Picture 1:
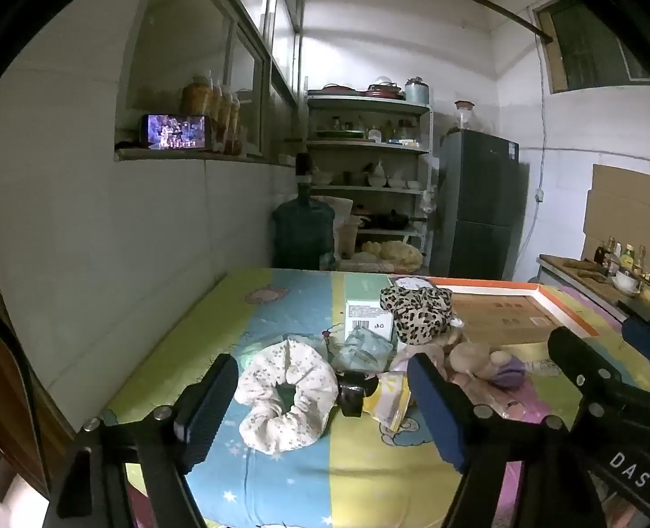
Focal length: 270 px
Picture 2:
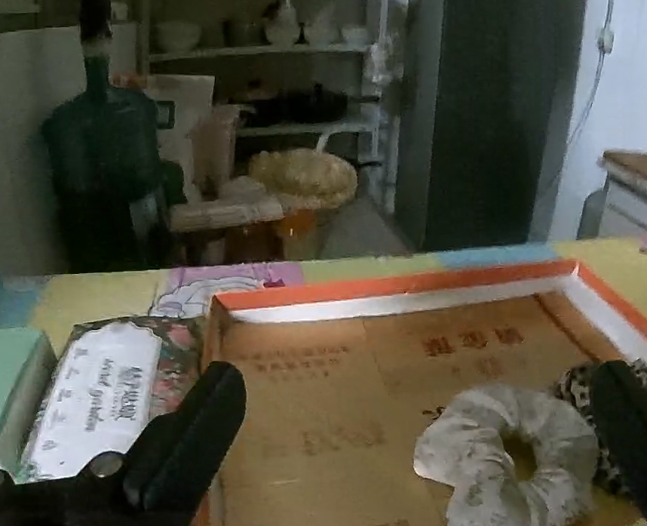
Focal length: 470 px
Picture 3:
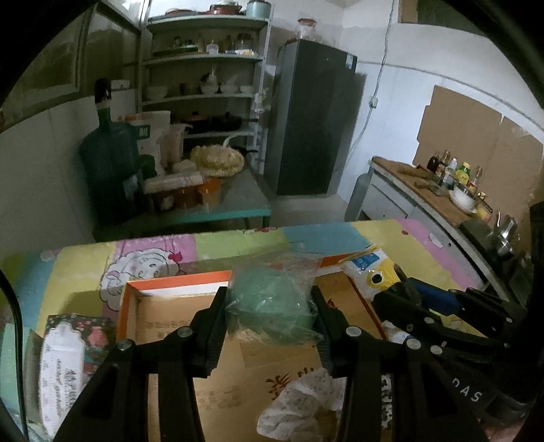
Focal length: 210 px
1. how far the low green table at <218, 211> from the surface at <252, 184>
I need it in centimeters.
27.6 centimetres
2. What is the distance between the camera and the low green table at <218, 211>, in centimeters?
83.8 centimetres
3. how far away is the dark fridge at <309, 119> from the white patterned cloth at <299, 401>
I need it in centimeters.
182.4 centimetres
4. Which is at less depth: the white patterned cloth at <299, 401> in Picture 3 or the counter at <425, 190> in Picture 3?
the white patterned cloth
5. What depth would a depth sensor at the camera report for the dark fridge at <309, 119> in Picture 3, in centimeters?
153.1 centimetres
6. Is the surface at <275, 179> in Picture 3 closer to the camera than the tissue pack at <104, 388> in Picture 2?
no
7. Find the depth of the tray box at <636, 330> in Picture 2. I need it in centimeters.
28.3 centimetres
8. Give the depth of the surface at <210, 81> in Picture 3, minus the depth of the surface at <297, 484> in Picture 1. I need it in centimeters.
109.5 centimetres
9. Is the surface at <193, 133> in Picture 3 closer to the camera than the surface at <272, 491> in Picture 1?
no
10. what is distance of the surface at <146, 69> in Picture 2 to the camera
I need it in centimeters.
165.5 centimetres
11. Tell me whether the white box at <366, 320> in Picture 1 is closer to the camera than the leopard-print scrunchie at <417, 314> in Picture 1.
no
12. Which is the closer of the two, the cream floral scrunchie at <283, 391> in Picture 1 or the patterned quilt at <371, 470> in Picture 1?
the patterned quilt
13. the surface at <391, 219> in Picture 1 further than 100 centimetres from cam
yes
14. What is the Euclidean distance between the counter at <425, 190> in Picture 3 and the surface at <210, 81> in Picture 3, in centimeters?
164.0 centimetres
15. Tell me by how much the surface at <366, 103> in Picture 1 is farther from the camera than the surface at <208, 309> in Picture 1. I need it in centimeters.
146.0 centimetres
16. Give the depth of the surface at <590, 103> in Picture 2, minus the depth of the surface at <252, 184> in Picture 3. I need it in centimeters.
71.6 centimetres
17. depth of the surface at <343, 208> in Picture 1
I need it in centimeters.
147.8 centimetres
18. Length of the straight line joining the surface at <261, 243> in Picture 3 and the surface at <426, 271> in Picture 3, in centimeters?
27.7 centimetres
